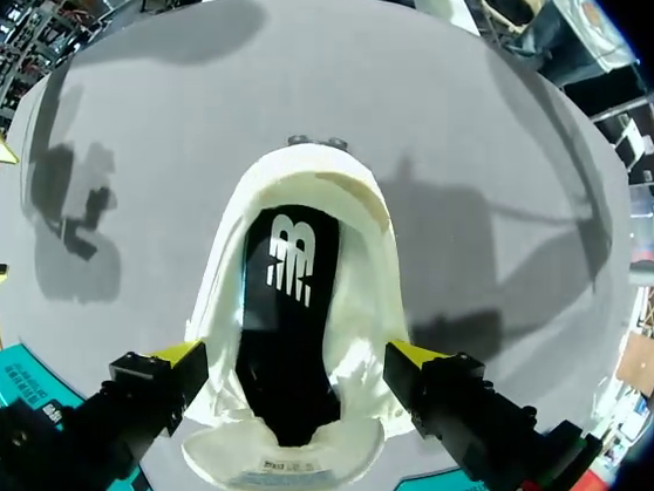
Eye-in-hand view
How far off is the point at [472, 133] from whoever took this picture, in cm? No need to be exact. Leave out the unit. 20
I want to know how far the point at [396, 363] is from the camera. Measure in cm. No need to be exact. Leave out the unit. 9
Is the point at [114, 127] out past 11 cm from the camera? yes
